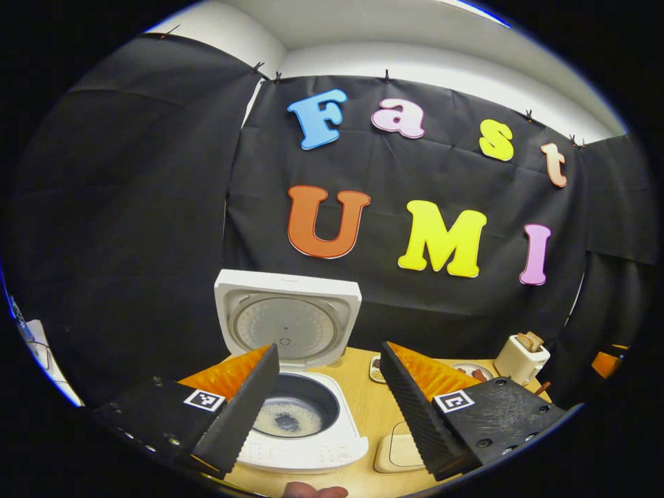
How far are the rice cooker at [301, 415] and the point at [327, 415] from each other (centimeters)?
6.1 cm
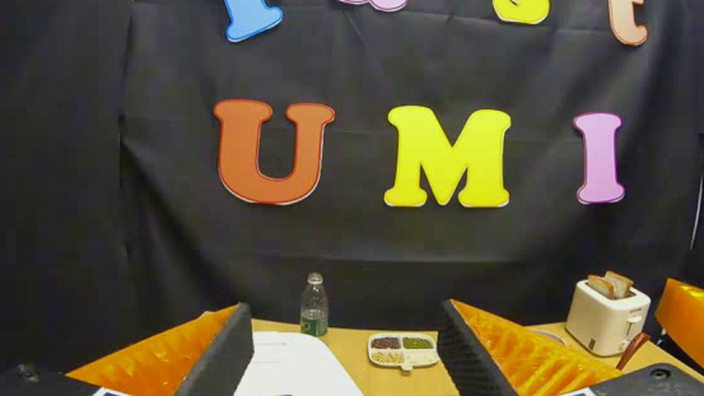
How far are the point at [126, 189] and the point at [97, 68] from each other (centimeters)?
37.1 cm
